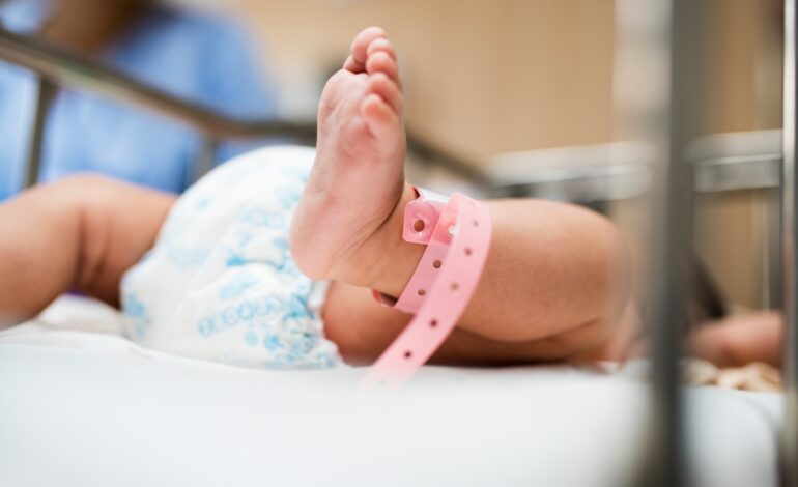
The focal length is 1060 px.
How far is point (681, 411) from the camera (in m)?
0.25
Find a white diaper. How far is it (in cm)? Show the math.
Location: (233, 271)
Opposite edges: (212, 359), (260, 149)
Apparent size = sqrt((260 - 212)^2 + (359 - 149)^2) = 215 px
Actual size ≈ 8.3 cm
Distance = focal length * actual size / apparent size = 1060 * 8.3 / 215 = 40.9 cm
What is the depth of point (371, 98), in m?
0.32
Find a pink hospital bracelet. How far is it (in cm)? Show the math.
Location: (440, 290)
Opposite edges: (395, 383), (478, 201)
Apparent size = sqrt((478 - 395)^2 + (383 - 201)^2) = 200 px
Actual size ≈ 6.5 cm
Distance = focal length * actual size / apparent size = 1060 * 6.5 / 200 = 34.5 cm
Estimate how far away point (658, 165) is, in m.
0.25
